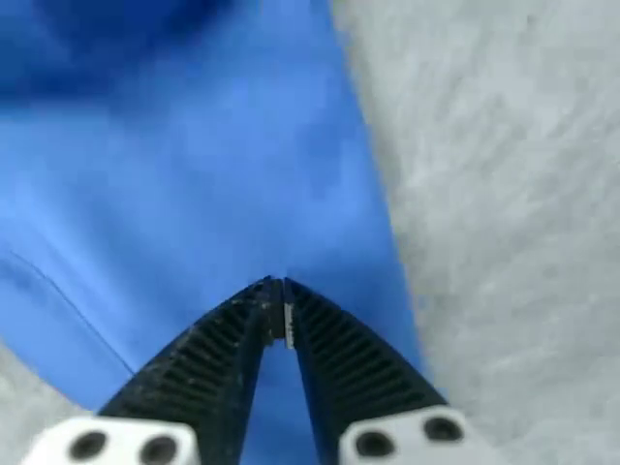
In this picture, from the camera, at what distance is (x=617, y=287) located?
0.531ft

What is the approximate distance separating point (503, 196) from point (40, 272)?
0.16m

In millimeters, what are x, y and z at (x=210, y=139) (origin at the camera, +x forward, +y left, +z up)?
(134, 29, 26)

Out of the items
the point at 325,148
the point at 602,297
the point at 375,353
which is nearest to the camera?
the point at 375,353

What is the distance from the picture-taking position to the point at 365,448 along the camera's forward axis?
0.248 feet

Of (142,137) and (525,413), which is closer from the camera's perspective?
(142,137)

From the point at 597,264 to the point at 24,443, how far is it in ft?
0.84

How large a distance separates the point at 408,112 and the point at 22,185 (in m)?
0.12

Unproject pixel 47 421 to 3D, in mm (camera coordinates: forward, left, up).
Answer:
(197, 115, -88)

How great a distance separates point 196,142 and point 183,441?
0.09 metres

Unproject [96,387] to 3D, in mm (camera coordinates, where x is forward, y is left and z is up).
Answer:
(178, 84, -65)

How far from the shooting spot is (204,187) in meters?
0.14

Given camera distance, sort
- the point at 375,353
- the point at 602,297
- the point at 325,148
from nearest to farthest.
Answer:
1. the point at 375,353
2. the point at 325,148
3. the point at 602,297

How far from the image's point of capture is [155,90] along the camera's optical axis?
130 millimetres

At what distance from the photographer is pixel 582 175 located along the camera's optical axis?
0.14 m

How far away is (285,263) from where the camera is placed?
0.15m

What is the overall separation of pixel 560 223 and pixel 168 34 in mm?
139

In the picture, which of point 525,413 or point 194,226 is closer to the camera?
point 194,226

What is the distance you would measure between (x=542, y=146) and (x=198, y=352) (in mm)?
119

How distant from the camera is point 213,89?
0.13m

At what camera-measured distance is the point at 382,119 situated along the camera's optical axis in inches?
5.44

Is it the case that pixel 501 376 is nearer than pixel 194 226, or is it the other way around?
pixel 194 226

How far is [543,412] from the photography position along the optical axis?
19.0 centimetres
